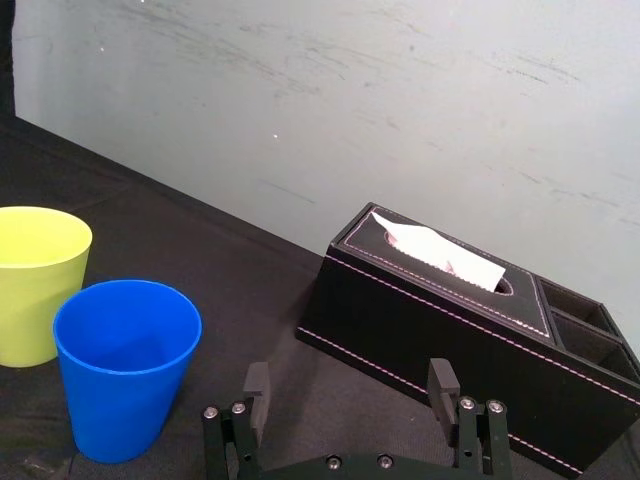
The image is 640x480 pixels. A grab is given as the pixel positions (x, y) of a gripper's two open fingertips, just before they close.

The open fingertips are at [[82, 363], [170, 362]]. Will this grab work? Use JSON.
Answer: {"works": false, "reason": "too_narrow"}

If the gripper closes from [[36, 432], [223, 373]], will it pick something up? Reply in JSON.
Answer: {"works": true}

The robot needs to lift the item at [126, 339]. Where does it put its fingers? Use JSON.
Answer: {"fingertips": [[26, 365], [213, 361]]}

